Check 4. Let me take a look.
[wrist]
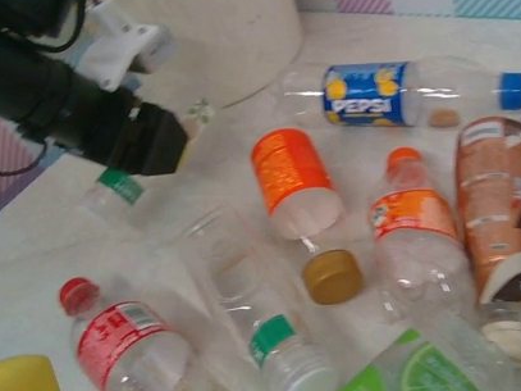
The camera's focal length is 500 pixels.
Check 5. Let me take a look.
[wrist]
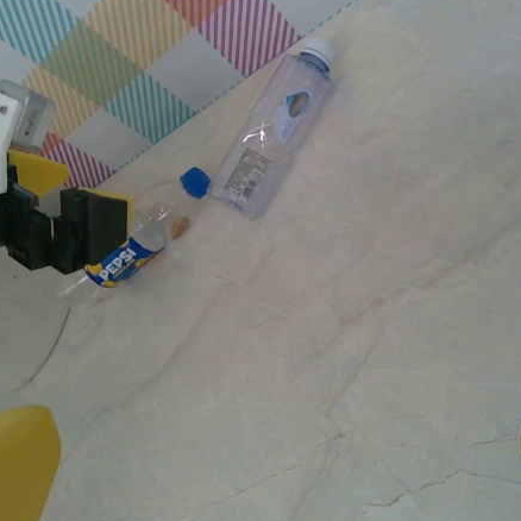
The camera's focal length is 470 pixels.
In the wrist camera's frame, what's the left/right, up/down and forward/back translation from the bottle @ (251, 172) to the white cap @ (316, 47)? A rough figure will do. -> 6 centimetres to the right, then 12 centimetres up, then 2 centimetres forward.
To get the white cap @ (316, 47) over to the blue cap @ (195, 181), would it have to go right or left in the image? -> Left.
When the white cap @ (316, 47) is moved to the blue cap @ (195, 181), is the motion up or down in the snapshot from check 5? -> Down.
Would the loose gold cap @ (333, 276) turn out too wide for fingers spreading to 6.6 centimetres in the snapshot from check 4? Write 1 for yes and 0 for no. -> 0
